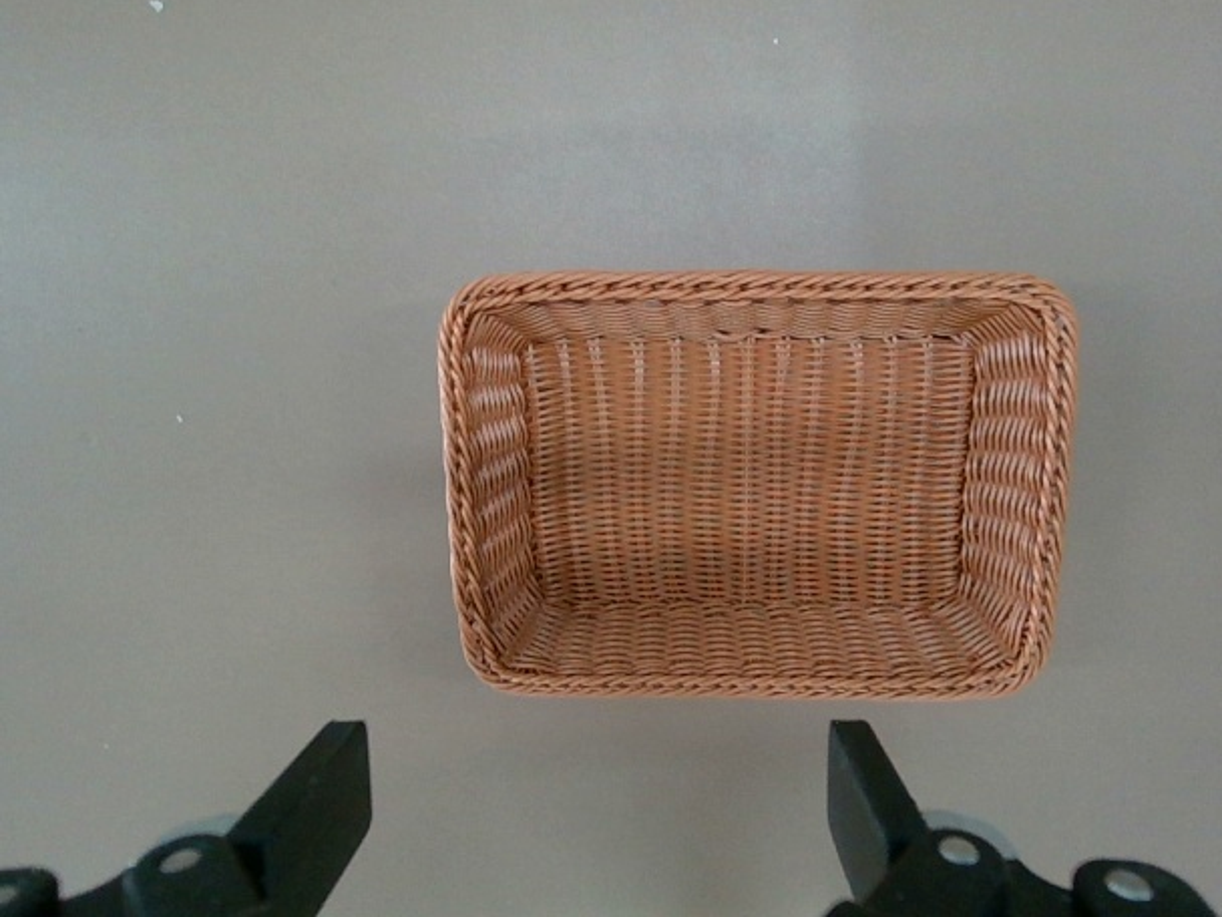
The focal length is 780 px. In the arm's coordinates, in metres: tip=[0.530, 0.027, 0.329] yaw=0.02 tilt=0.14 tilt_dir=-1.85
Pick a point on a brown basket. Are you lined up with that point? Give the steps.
Brown basket: pixel (738, 483)
Where the gripper would land: (654, 425)
Offset right in the picture ~ 0.052 m
Offset up in the picture ~ -0.038 m
Picture right, in the arm's axes = (cos(yaw), sin(yaw)) = (cos(0.02), sin(0.02)) = (1.000, 0.020)
Picture up, in the arm's axes = (-sin(yaw), cos(yaw)) = (-0.020, 1.000)
Move = offset right * picture right + offset up * picture up = 0.052 * (1.000, 0.020) + (-0.038) * (-0.020, 1.000) = (0.053, -0.037) m
New position = tip + move = (0.530, 0.027) + (0.053, -0.037) = (0.583, -0.010) m
Distance to move = sqrt(0.053**2 + (-0.037)**2) = 0.065 m
Lined up (within 0.02 m)? 0.065 >= 0.02, so no
